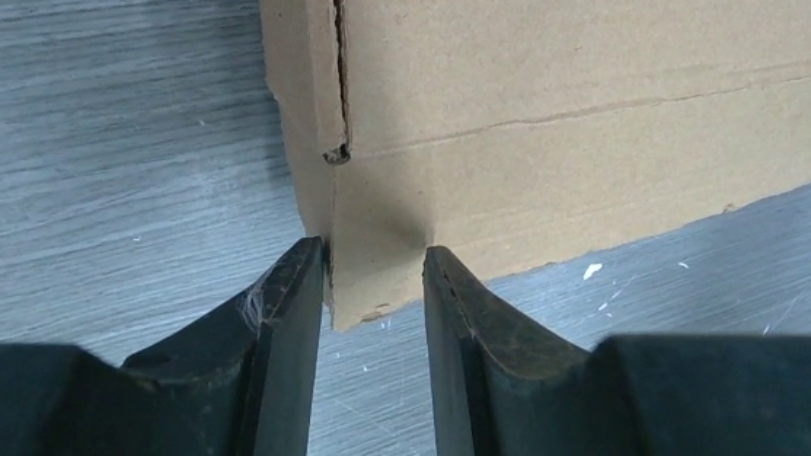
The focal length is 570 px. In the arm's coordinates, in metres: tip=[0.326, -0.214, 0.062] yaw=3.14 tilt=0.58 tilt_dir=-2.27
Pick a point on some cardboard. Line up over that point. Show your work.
Cardboard: pixel (552, 44)
Going straight down, the gripper lands at: (367, 246)
Error right in the image: about 0.048 m
Error up in the image: about 0.050 m
Image right, in the arm's axes = (cos(yaw), sin(yaw)) = (cos(3.14), sin(3.14)) = (-1.000, 0.002)
Image up, in the arm's axes = (-sin(yaw), cos(yaw)) = (-0.002, -1.000)
Move = error right * image right + error up * image up = 0.048 * (-1.000, 0.002) + 0.050 * (-0.002, -1.000) = (-0.048, -0.050) m
Target = tip + move = (0.326, -0.214) + (-0.048, -0.050) = (0.278, -0.264) m
Distance to move = sqrt((-0.048)^2 + (-0.050)^2) = 0.069 m
Lined up before the move (within 0.02 m)? 0.069 >= 0.02, so no
